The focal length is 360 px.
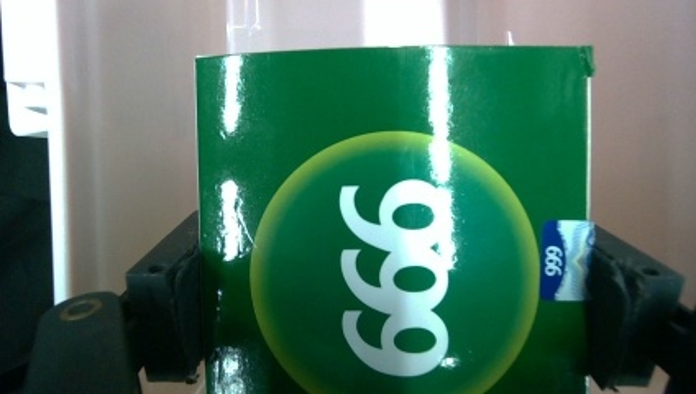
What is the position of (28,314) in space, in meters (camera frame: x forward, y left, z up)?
(0.209, 0.188, -0.069)

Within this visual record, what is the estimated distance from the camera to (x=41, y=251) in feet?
0.667

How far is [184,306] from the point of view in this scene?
0.203 feet

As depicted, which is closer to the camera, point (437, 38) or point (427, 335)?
point (427, 335)

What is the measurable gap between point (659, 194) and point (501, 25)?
14.0 cm

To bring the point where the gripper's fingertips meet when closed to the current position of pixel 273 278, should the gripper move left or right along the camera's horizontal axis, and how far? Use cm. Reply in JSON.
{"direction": "left", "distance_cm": 2.2}

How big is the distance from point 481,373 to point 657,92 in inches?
9.33

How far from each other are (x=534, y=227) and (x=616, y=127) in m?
0.201

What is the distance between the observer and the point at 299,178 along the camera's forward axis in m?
0.060

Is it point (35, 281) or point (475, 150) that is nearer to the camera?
point (475, 150)

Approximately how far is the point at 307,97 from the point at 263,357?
46 millimetres

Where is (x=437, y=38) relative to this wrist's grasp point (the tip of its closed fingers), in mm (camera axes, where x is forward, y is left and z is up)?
(90, -43, 97)

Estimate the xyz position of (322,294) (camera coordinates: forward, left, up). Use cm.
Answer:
(6.1, 0.4, -1.7)

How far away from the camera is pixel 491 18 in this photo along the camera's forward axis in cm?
20.2

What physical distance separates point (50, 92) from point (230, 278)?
6.1 cm

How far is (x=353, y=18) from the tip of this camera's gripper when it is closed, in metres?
0.140

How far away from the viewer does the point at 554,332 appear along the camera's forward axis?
6.3cm

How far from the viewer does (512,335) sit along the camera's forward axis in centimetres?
6.1

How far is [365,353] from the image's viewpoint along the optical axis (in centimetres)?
6.0

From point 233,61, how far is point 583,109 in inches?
2.36

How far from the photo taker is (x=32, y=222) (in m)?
0.199

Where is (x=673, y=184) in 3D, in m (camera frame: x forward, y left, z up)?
(0.215, -0.198, 0.007)

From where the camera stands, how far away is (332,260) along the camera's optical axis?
0.198 ft

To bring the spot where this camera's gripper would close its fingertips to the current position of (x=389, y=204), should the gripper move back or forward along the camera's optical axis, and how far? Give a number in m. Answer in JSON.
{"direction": "back", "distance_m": 0.053}

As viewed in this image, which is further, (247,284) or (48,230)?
(48,230)
